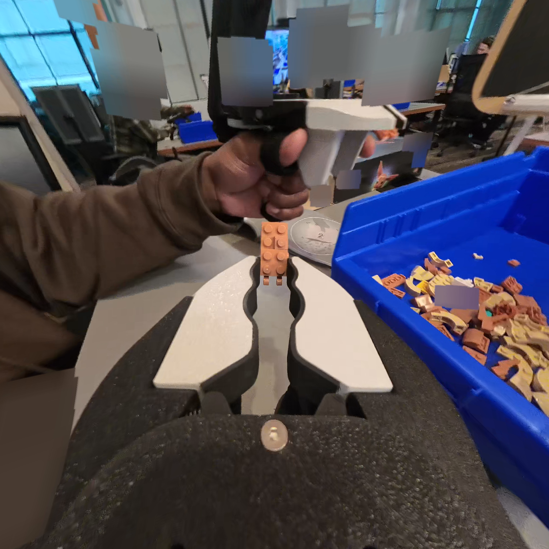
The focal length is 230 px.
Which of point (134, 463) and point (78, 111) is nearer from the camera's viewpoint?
point (134, 463)

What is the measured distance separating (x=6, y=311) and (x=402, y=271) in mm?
452

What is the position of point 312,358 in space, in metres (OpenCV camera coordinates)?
(0.012, 0.026, 0.071)

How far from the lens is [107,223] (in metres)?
0.275

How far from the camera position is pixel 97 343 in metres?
0.271

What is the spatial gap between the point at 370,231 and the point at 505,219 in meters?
0.245

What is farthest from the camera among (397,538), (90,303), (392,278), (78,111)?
(78,111)

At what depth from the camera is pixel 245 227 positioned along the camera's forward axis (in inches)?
17.75

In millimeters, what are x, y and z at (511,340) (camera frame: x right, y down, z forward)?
(195, 54, 190)

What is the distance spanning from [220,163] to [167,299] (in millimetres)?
196

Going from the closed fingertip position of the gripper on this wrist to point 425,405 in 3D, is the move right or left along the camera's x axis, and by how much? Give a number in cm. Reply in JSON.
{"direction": "right", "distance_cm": 4.0}

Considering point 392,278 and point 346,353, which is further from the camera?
point 392,278

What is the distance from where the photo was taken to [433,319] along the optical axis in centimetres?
21.7

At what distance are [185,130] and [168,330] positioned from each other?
1.997 meters

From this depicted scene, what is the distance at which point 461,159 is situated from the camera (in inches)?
117.73

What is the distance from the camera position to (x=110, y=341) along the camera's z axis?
27.2cm

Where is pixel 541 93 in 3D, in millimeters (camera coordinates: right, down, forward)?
(384, -261, 331)

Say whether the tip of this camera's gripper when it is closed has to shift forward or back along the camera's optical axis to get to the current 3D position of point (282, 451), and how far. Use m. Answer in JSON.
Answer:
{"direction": "back", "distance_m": 0.097}

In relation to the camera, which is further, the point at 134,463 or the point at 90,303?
the point at 90,303

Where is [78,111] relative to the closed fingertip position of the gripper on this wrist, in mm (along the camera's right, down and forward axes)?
(-1233, -1016, 1302)

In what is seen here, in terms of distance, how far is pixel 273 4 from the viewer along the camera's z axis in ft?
15.282

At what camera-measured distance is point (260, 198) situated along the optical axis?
0.251 m

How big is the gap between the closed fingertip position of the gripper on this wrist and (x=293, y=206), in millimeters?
120

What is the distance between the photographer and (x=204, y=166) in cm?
24.3

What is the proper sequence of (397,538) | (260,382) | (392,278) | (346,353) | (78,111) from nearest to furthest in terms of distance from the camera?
(397,538), (346,353), (260,382), (392,278), (78,111)

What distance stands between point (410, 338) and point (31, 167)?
3.113 feet

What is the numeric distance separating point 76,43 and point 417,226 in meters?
6.906
